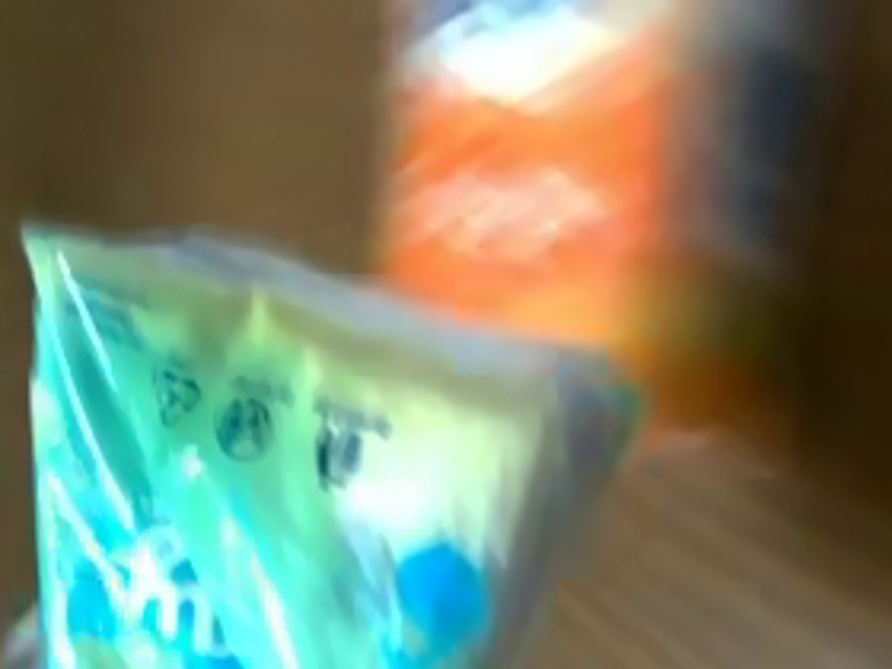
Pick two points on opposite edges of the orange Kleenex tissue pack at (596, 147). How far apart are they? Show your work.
Real size: about 6.2 cm
Endpoints: (393, 127), (805, 168)
Apparent size = sqrt((805 - 393)^2 + (168 - 127)^2) = 414 px
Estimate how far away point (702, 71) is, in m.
0.131
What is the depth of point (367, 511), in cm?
8.2
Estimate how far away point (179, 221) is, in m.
0.307
